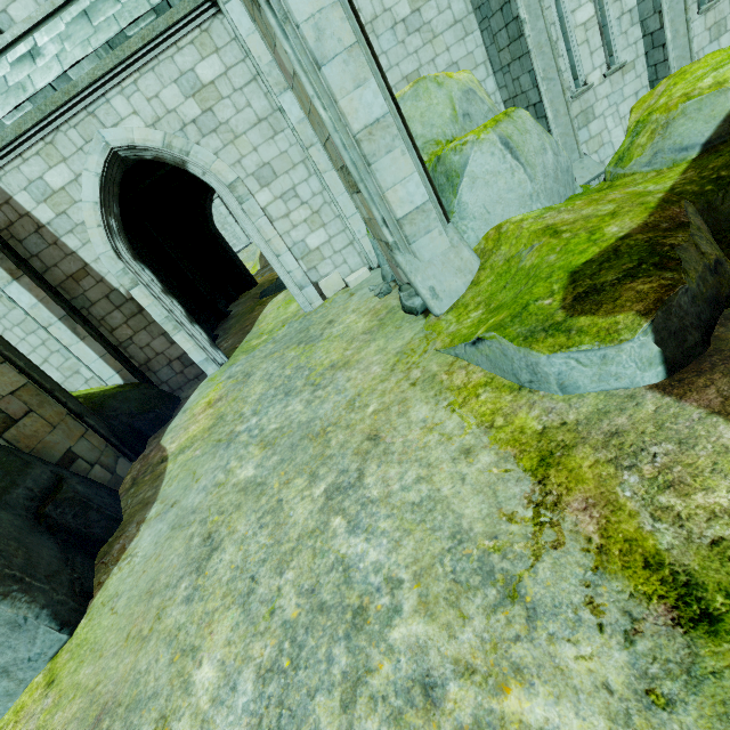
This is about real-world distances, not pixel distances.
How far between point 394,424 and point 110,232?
25.6 feet

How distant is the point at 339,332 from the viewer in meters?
6.67

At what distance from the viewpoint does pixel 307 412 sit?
4.88 m

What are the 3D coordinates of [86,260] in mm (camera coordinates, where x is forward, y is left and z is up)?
(7852, 5999, 2245)

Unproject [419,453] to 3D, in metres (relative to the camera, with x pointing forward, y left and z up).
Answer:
(3.17, -0.47, -0.77)

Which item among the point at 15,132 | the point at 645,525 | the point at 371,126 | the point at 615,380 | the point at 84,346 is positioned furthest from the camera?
the point at 84,346

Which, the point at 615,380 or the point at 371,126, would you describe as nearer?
the point at 615,380

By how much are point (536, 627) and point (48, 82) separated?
33.4 feet

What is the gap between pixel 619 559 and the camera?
6.04 feet

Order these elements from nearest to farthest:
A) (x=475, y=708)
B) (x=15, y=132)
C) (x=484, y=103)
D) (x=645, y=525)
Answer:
(x=475, y=708)
(x=645, y=525)
(x=484, y=103)
(x=15, y=132)

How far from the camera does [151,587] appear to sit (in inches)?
146

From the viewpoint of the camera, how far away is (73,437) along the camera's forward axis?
6312 millimetres

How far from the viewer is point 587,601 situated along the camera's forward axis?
5.83 ft

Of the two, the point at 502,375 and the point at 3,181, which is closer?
the point at 502,375

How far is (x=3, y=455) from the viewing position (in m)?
5.02

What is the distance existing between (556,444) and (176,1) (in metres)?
9.23

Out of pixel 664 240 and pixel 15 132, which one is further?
pixel 15 132

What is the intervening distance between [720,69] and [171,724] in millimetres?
8669

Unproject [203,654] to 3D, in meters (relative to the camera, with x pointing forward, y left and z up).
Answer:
(2.73, 1.21, -2.16)

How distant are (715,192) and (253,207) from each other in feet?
24.9

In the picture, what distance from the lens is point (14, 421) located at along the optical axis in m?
5.56

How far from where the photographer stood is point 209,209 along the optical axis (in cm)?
1753

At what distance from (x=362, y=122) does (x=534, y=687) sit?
502 centimetres
